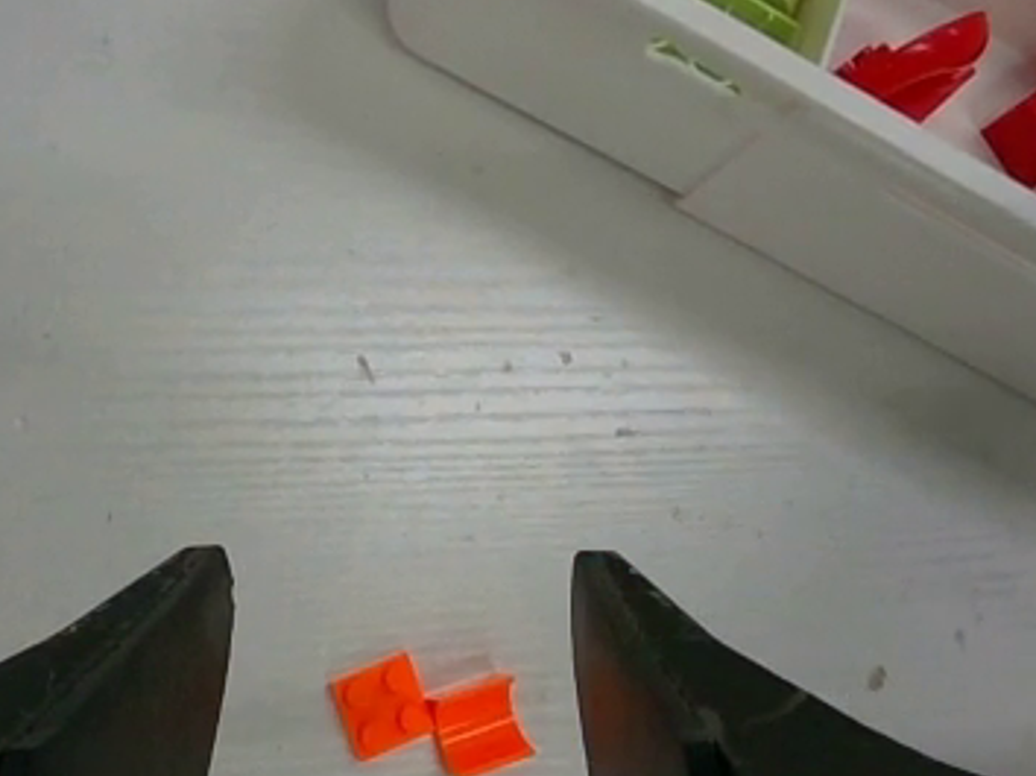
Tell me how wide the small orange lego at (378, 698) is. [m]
0.016 m

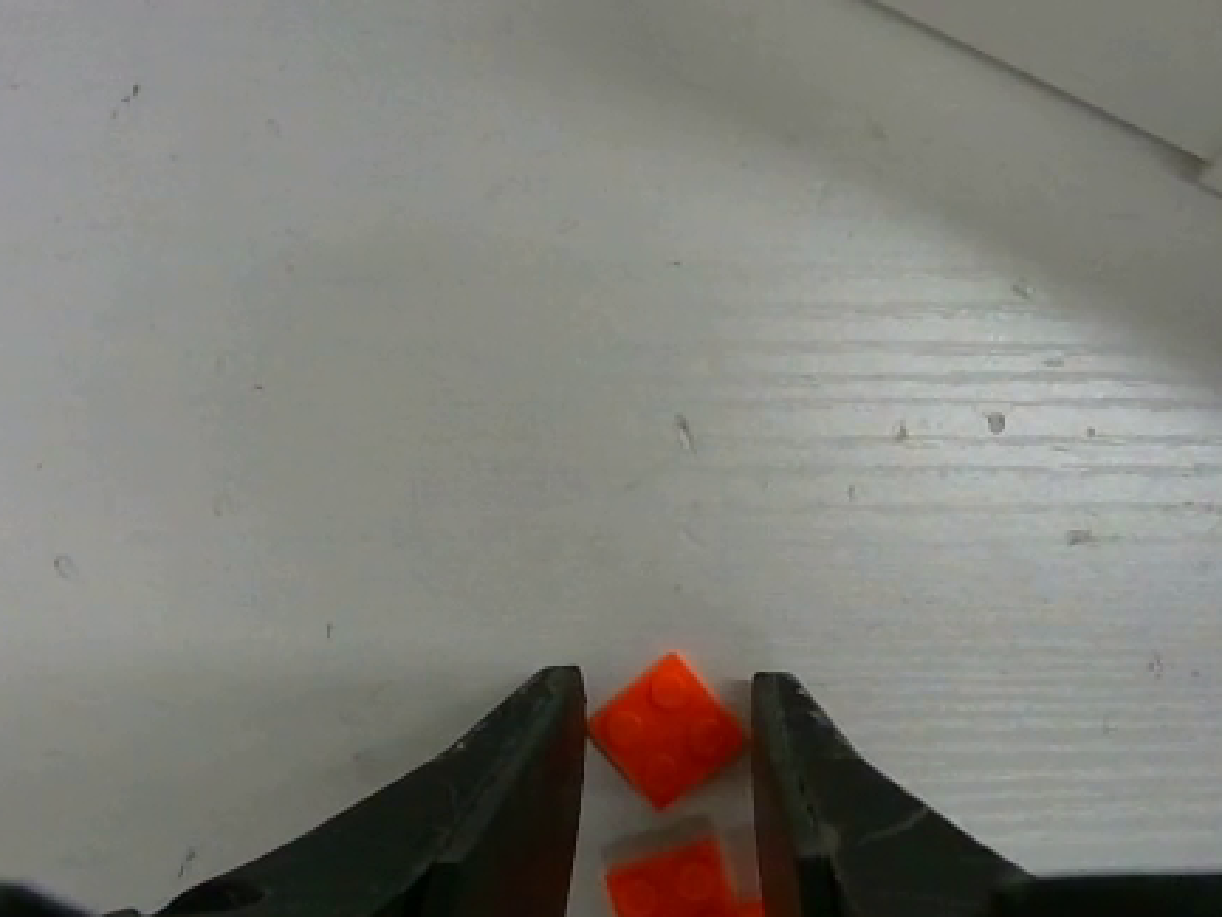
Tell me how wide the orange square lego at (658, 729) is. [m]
0.016 m

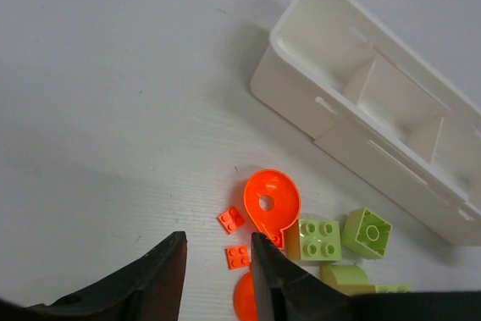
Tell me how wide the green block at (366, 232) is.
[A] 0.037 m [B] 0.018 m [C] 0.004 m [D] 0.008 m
A

